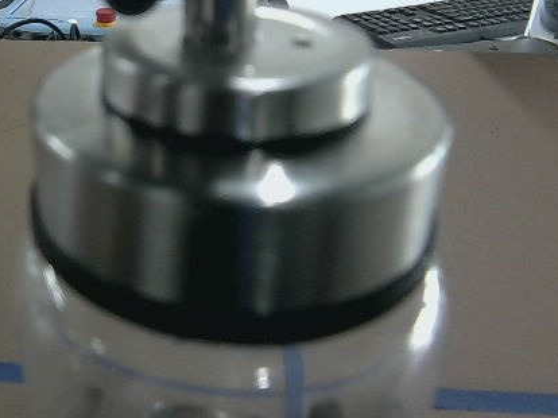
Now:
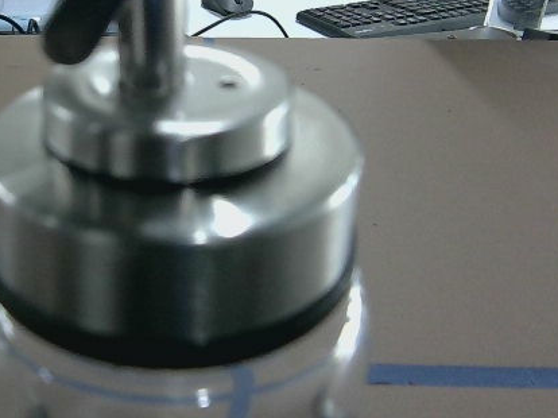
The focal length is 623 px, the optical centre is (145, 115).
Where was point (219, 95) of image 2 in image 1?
moved
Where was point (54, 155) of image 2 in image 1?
moved
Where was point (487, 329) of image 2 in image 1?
[542, 356]
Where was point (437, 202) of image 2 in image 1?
[488, 223]
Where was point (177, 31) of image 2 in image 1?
moved
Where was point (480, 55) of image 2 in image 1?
[526, 69]
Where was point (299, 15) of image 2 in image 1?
[336, 20]
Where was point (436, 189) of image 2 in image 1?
[486, 209]
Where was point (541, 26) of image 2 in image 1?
out of view
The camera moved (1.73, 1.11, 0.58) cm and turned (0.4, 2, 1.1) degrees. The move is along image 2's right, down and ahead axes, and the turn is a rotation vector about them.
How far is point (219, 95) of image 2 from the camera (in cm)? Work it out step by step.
In image 1: it moved, so can't triangulate
Estimated depth ≈ 14.3 cm
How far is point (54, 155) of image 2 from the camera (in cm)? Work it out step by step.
In image 1: it moved, so can't triangulate
Estimated depth ≈ 13.5 cm
